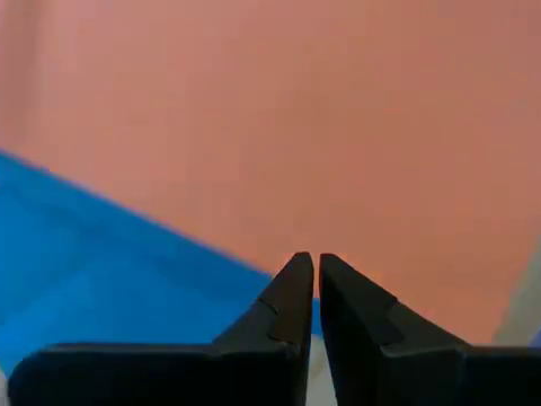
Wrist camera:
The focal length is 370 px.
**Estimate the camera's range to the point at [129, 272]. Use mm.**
174

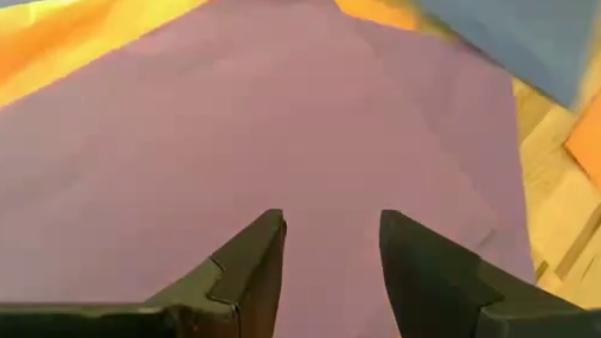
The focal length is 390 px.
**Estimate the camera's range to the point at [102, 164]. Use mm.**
198

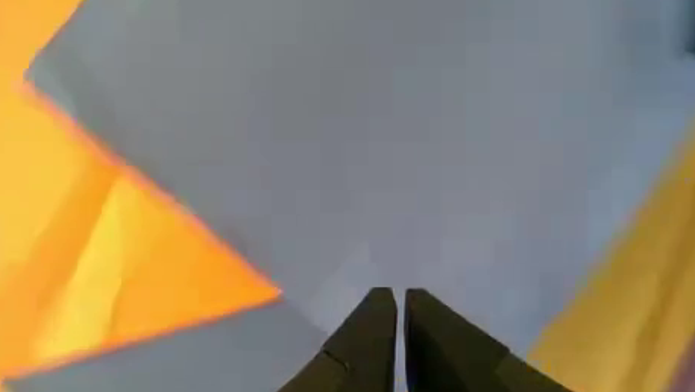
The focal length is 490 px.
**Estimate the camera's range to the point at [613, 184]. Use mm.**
265

